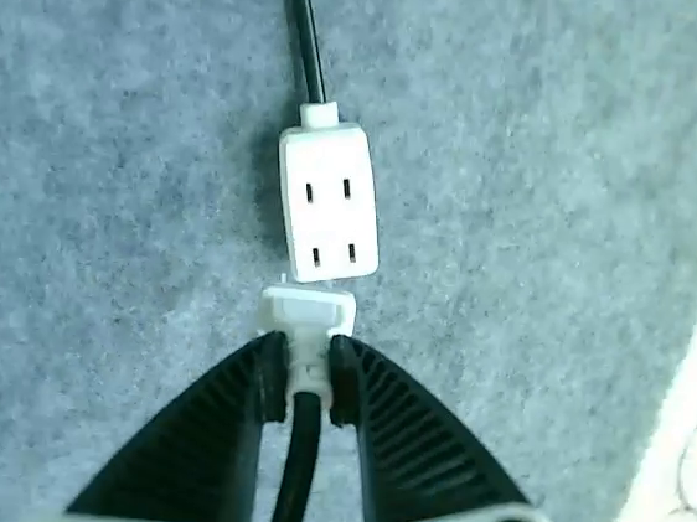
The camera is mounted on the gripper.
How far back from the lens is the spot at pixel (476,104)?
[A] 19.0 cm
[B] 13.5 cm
A
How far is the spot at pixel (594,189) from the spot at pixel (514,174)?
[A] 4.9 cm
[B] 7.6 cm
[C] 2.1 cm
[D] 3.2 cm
D
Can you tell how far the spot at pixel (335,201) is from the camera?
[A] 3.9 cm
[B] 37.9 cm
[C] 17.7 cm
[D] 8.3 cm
C
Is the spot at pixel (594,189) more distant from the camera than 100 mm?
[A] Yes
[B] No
A
